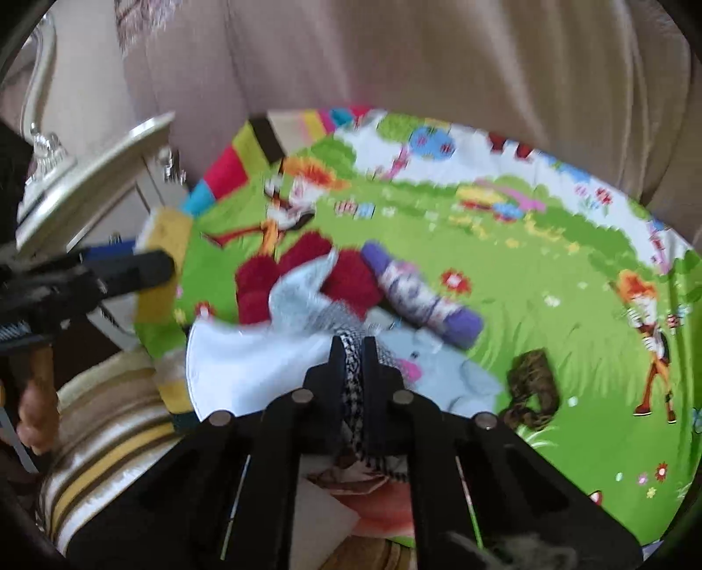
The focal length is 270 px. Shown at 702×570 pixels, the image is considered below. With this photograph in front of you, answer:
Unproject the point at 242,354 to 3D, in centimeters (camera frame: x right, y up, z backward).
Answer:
(-6.2, -4.5, -13.6)

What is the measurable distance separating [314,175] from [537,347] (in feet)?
1.418

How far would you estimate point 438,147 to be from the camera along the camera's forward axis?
505 millimetres

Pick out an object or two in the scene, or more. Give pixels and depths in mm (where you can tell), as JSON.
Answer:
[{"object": "checked cloth", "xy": [351, 372]}, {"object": "white rag", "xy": [245, 368], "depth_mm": 130}]

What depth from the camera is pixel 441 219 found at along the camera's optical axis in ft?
1.215

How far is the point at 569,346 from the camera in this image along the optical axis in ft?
0.703

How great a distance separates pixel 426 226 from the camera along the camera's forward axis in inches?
14.17

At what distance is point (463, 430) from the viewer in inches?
2.55

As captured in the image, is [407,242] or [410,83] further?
[410,83]

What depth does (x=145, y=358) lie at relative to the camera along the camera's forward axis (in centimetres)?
22.9

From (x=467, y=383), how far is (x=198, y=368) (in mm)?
187

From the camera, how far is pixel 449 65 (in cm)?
35.9

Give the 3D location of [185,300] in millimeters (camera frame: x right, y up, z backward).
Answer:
(-200, -32, -272)

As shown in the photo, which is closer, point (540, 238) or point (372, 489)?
point (372, 489)

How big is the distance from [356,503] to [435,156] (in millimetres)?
569

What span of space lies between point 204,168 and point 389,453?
73.5 centimetres

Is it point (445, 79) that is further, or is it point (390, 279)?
point (445, 79)

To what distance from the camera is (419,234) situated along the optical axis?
349mm
